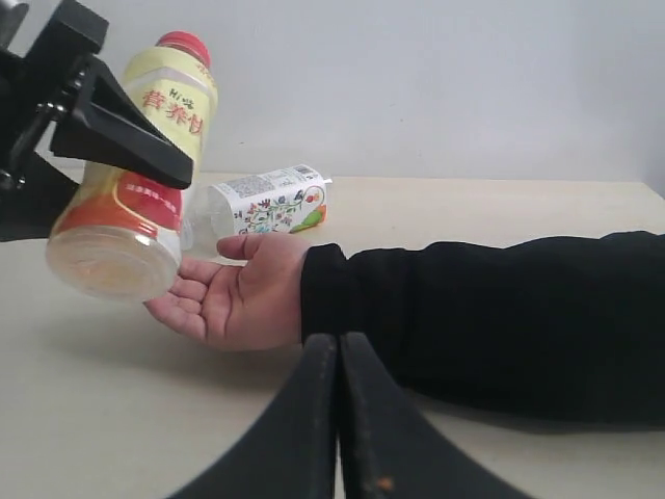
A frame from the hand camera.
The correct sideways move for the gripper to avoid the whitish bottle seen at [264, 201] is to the right.
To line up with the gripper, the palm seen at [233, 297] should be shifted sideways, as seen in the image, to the right.
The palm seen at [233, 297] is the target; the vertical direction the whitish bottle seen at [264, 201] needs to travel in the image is down.
